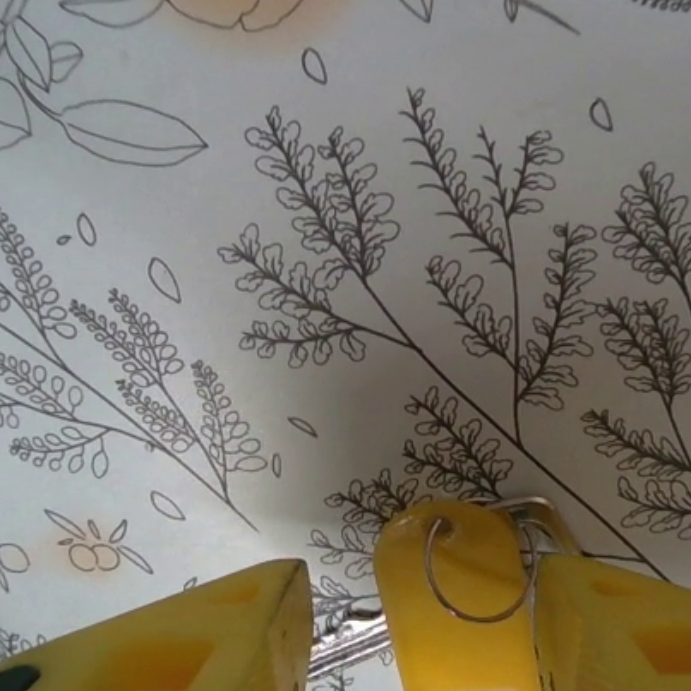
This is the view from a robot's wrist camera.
[request] Operator question: how far should I jog the arm left/right and up/down to center on the yellow tag? (Unit: inches)
[reply] Right 0.3 inches, then down 0.8 inches.
[request] the depth at the yellow tag? (Unit: inches)
[reply] ~4.1 inches.
